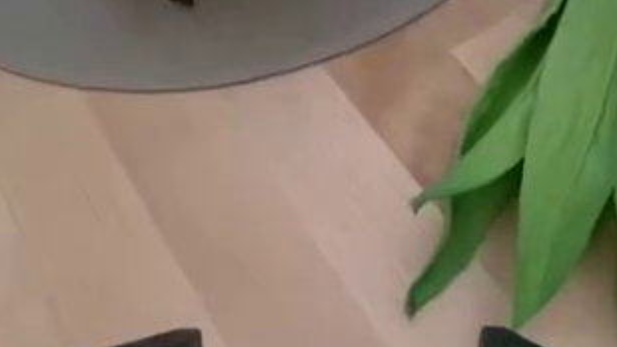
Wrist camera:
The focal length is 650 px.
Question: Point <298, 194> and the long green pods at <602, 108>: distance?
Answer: The real-world distance between point <298, 194> and the long green pods at <602, 108> is approximately 4.3 inches.

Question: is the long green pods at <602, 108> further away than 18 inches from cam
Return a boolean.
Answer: False

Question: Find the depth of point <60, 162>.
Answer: Judging by eye, point <60, 162> is 10.4 inches from the camera.

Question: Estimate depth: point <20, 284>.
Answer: From where the picture was taken, point <20, 284> is about 9.3 inches away.

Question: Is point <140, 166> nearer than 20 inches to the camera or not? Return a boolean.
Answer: True

